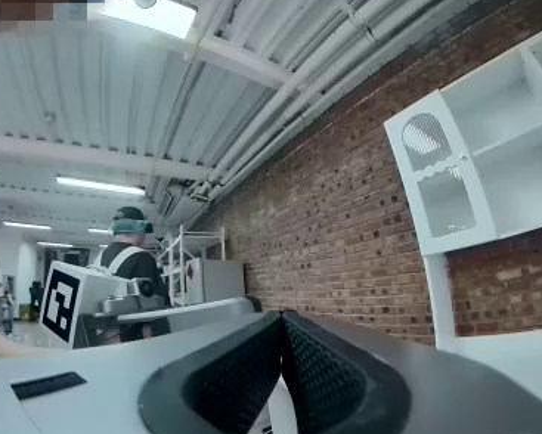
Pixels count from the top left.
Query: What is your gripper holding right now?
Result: Nothing that can be seen
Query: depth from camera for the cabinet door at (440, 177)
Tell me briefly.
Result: 0.74 m or so.
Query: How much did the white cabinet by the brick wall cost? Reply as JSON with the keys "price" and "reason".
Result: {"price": null, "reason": "The price can't be told from the photo."}
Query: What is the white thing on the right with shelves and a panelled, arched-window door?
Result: It is a white cabinet, like a hutch.
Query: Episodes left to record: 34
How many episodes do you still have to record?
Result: 34 episodes
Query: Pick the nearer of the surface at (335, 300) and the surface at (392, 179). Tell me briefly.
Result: The surface at (392, 179) is closer.
